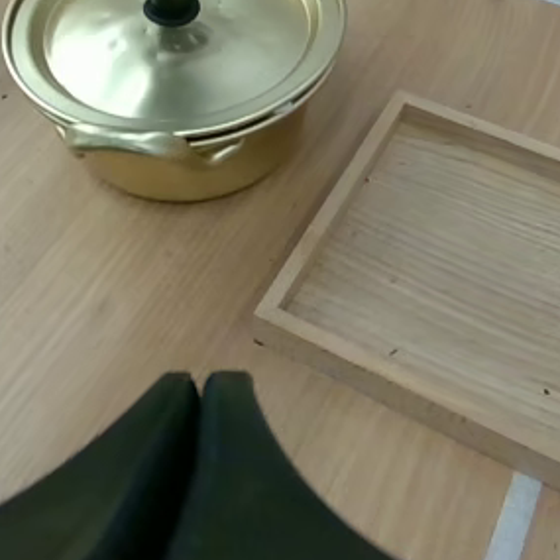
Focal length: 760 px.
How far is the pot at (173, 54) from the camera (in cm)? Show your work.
True span ~ 15.6 cm
Edges: (7, 57), (331, 68)
Apparent span = sqrt((331 - 7)**2 + (68 - 57)**2) = 324 px
Distance = focal length * true span / apparent span = 760 * 15.6 / 324 = 36.6 cm
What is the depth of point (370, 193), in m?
0.40
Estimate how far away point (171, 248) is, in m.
0.39
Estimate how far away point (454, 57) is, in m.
0.47
